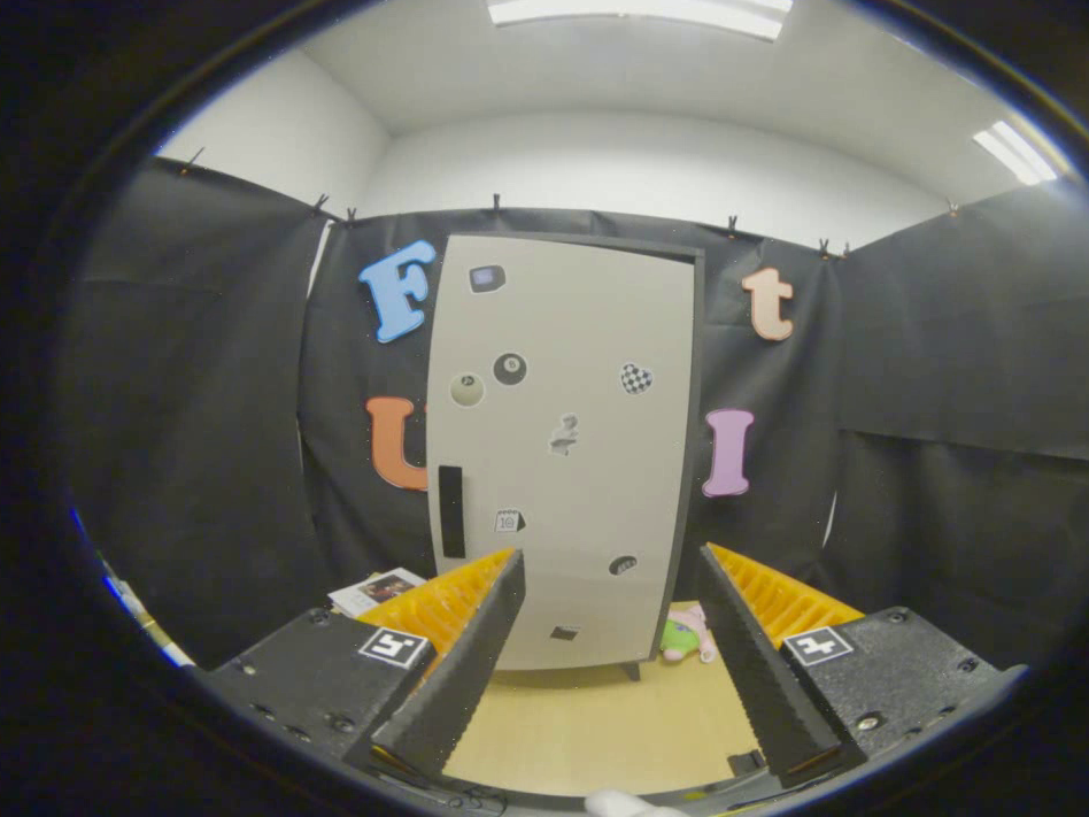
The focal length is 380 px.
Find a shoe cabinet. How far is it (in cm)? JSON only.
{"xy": [676, 448], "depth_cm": 53.4}
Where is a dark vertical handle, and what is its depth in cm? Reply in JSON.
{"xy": [450, 510], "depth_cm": 48.3}
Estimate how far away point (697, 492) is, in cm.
112.6
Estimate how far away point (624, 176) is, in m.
1.11
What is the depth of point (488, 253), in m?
0.49
